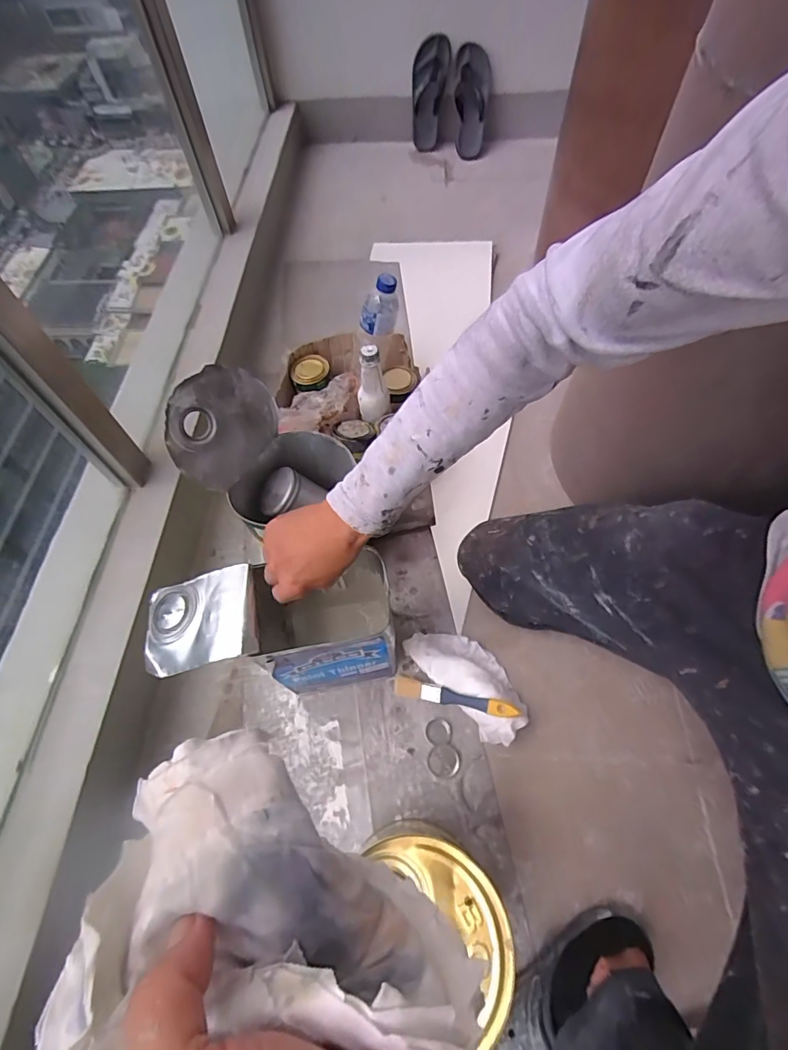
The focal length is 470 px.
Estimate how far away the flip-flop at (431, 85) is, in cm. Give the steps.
Edge pixels: (439, 33), (419, 152)
Actual span parallel to the image plane ≈ 35.2 cm
Span in pixels = √((439 − 419)² + (152 − 33)²) = 121 px
Depth = focal length × actual span / span in pixels = 470 × 35.2 / 121 = 136.7 cm
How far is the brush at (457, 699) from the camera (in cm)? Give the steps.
Edge pixels: (394, 683), (522, 711)
Actual span parallel to the image plane ≈ 17.8 cm
Span in pixels = √((522 − 394)² + (711 − 683)²) = 131 px
Depth = focal length × actual span / span in pixels = 470 × 17.8 / 131 = 63.9 cm
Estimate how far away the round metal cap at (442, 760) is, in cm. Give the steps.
Edge pixels: (444, 743), (444, 781)
Actual span parallel to the image plane ≈ 5.0 cm
Span in pixels = 781 − 743 = 38 px
Depth = focal length × actual span / span in pixels = 470 × 5.0 / 38 = 61.8 cm
